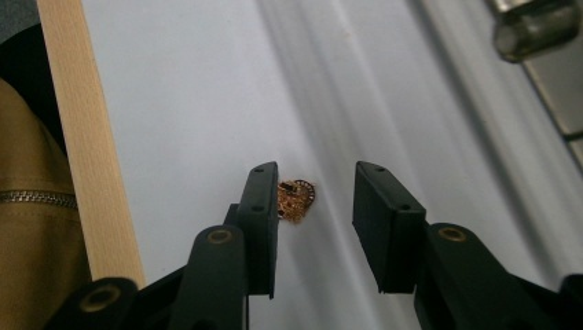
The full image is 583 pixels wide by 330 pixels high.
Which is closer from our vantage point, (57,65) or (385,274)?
(385,274)

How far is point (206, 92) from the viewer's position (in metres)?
0.138

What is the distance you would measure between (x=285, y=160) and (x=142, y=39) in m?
0.091

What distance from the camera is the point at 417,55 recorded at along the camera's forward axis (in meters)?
0.140

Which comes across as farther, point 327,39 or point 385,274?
point 327,39

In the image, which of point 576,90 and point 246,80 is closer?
point 576,90

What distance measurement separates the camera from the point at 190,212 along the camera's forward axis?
0.129 meters

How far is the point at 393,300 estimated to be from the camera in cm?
12.2

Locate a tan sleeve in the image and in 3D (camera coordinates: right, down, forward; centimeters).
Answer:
(28, 220), at (-14.8, 3.2, 16.7)

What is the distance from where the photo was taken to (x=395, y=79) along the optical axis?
13.8 cm

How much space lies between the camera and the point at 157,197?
130mm

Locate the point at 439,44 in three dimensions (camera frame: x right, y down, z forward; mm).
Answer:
(70, -57, 141)

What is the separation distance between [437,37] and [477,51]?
0.064 feet

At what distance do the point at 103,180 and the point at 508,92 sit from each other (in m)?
0.197

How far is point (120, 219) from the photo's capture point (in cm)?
14.3

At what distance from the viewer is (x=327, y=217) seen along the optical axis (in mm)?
128

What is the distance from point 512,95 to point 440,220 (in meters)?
0.068

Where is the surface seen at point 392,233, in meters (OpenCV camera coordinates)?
(0.025, 0.017, 0.072)
